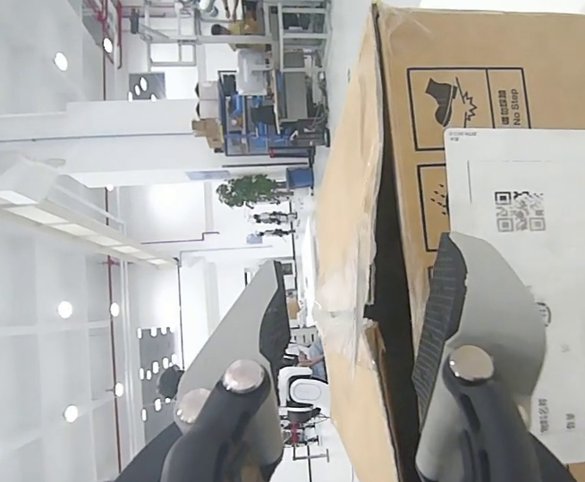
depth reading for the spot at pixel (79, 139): 6.2m
